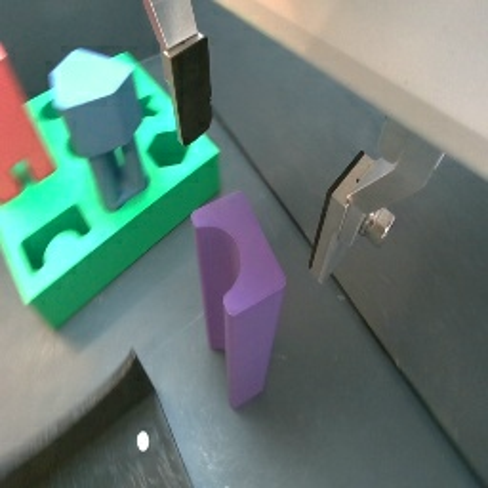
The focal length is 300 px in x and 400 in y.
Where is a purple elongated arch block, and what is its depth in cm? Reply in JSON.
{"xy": [243, 283], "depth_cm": 16.3}
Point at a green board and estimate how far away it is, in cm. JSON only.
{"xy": [60, 243], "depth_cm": 29.5}
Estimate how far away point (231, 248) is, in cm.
18.5
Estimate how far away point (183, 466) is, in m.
0.25
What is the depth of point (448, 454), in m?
0.26
